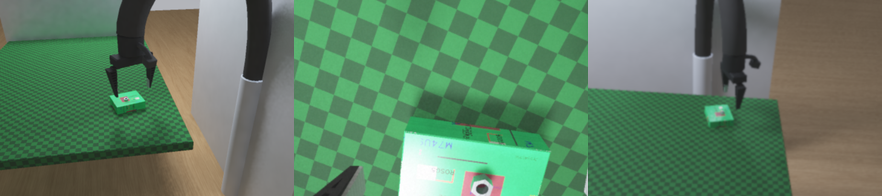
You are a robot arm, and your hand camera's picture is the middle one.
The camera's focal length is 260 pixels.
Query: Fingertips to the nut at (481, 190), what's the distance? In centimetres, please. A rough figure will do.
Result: About 6 centimetres.
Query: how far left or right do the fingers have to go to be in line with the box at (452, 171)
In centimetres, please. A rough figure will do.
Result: 1 centimetre to the left to line up with the box at (452, 171).
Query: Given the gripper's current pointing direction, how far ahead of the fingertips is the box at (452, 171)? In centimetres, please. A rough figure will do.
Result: Around 4 centimetres forward.
